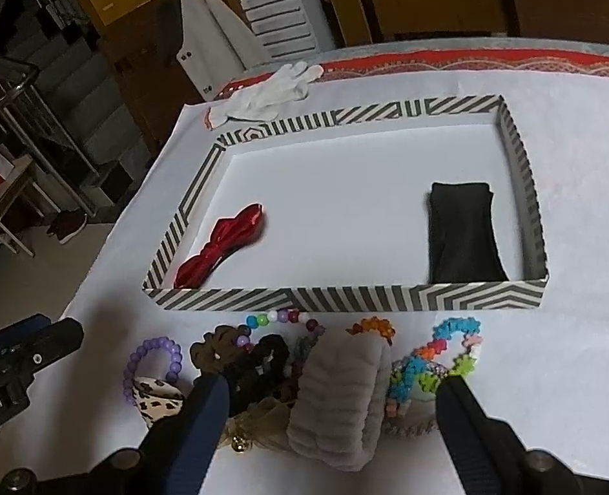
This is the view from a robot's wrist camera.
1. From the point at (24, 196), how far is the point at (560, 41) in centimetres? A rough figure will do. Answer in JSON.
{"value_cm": 324}
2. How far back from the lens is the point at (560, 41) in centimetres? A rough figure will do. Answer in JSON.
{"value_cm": 46}
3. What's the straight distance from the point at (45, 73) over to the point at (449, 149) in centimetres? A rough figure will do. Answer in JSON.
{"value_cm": 325}
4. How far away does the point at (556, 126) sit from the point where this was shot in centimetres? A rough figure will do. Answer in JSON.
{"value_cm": 35}
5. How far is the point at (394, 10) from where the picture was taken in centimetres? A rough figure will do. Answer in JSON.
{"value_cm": 88}
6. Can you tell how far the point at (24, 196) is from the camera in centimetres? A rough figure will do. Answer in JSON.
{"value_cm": 247}
